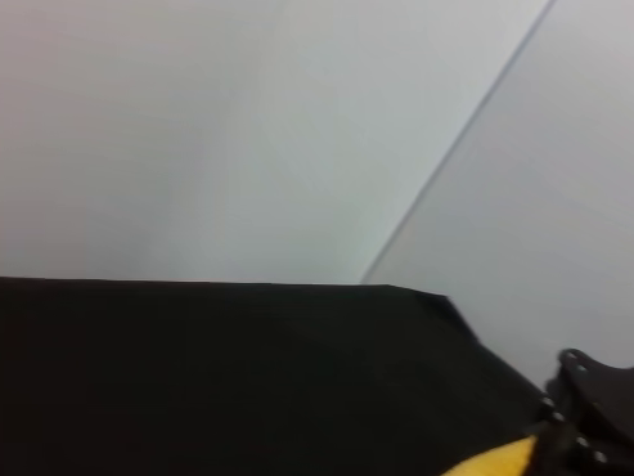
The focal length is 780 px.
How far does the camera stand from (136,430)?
1.475ft

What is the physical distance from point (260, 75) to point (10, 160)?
8.24 inches

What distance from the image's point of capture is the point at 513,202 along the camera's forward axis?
90.7 centimetres

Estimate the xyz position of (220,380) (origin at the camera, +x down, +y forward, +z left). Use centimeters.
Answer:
(9.8, 53.7, 6.6)

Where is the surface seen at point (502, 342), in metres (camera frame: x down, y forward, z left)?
(0.122, 0.909, -0.216)

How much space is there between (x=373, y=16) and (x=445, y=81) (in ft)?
0.578

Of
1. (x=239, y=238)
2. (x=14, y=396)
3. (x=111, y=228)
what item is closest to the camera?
(x=14, y=396)

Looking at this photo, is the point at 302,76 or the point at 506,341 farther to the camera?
the point at 506,341

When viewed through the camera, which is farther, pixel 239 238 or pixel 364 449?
pixel 239 238

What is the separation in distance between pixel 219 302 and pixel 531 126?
0.452 metres

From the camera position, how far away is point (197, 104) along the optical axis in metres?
0.614

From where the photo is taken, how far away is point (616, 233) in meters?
0.858

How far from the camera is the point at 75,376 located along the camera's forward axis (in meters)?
0.465

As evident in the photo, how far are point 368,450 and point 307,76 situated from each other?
32.5 centimetres

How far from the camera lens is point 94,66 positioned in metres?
0.530

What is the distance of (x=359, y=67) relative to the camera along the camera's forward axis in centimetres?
72.4

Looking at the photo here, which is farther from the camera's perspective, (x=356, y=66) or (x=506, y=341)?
(x=506, y=341)

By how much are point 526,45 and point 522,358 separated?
1.172 feet

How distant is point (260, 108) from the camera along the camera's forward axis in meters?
0.664

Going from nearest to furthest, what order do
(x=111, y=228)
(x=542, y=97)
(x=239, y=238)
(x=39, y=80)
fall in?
(x=39, y=80)
(x=111, y=228)
(x=239, y=238)
(x=542, y=97)

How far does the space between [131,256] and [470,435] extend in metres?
0.320

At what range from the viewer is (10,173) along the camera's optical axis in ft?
1.754

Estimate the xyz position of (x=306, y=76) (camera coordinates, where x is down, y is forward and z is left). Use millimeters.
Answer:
(-139, 681, 9)
